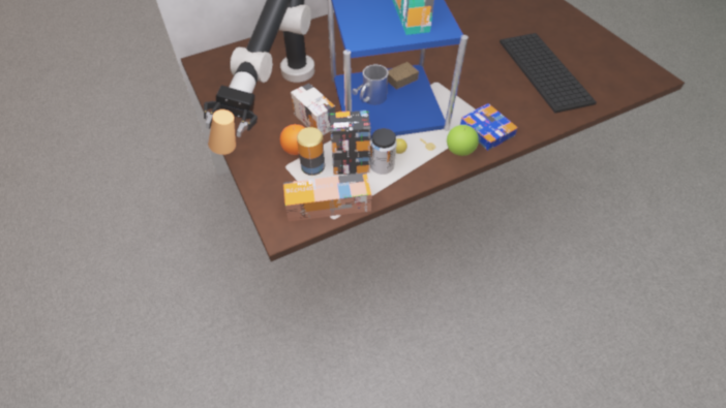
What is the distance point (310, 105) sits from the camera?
134.3 cm

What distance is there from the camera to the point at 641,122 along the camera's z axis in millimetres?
2296

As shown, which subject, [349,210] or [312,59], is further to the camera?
[312,59]

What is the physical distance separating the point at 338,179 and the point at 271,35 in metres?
0.46

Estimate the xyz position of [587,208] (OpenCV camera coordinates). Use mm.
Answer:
(887, 15, 2009)

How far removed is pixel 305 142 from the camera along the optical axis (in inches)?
47.73

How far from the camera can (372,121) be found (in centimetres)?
140.4

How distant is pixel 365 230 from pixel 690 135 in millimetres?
1518

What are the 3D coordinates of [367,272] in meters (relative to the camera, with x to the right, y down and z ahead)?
(0.016, 0.250, 1.829)

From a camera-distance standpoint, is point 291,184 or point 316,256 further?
point 316,256

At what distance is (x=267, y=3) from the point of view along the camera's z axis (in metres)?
1.32

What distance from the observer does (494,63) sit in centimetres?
158.7

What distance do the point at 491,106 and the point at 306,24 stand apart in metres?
0.58

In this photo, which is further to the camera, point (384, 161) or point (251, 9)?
point (251, 9)

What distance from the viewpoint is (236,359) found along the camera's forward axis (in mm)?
1631

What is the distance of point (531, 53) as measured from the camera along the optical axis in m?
1.59

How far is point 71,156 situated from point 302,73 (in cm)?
131.5
